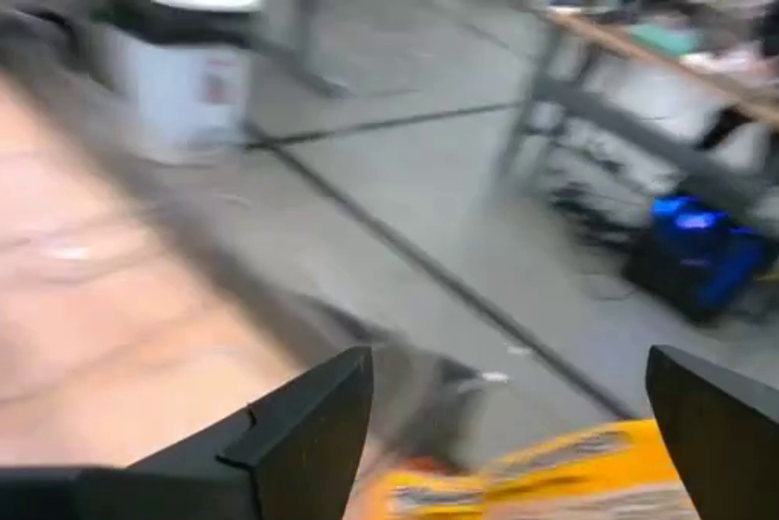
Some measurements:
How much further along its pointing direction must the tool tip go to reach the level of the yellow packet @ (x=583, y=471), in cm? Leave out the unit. 2.1
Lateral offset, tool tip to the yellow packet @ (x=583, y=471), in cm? right: 2.6
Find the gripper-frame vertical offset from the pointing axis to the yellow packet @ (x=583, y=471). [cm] down: 4.8
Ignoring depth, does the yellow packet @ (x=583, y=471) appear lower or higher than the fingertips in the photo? lower
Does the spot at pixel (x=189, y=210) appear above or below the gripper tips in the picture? above
